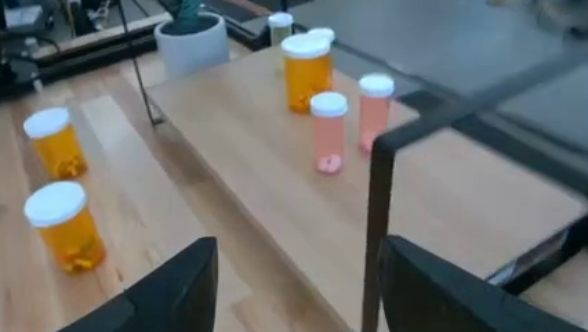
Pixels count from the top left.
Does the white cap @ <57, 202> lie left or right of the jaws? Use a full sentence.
For alignment with the white cap @ <57, 202>, the direction of travel is left.
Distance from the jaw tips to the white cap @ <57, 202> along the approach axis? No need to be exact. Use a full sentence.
To be level with the white cap @ <57, 202>, the gripper must still advance 22 cm.
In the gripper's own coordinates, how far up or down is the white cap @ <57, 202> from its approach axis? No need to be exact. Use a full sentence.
For the arm to point straight at the white cap @ <57, 202>, its up/down shift in the end effector's frame is 8 cm down.
